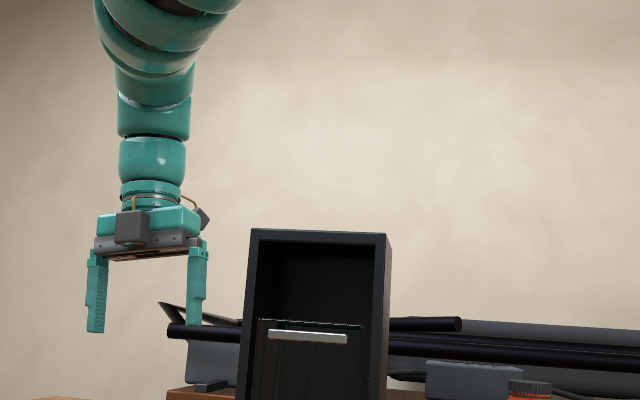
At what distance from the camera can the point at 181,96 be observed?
67.5 centimetres

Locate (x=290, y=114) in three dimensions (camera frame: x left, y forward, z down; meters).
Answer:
(0.129, 2.609, -0.374)

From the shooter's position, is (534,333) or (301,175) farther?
(301,175)

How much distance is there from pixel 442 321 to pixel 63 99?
7.290ft

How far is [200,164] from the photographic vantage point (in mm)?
2629

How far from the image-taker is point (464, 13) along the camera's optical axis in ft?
8.448

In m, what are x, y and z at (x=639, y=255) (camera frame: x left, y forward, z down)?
(-1.197, 2.236, 0.208)

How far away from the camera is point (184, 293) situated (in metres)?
2.508

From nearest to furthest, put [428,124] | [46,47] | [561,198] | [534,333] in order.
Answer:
1. [534,333]
2. [561,198]
3. [428,124]
4. [46,47]

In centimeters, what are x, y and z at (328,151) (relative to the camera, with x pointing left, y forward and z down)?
(-3.6, 254.0, -20.6)

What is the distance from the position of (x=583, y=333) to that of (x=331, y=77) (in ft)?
4.785

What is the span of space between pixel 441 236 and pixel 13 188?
6.405 feet

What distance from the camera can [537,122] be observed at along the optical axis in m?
2.415

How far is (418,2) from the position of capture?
8.609ft

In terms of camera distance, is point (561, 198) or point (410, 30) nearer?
point (561, 198)

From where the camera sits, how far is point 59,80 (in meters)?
2.854

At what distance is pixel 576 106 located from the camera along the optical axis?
94.57 inches

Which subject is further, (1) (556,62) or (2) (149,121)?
(1) (556,62)

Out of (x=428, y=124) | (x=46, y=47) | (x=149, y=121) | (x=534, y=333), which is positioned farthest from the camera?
(x=46, y=47)

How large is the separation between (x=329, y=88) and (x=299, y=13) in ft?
1.313

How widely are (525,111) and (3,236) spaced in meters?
2.356

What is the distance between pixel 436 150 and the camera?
8.072ft

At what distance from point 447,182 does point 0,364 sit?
205.9 cm
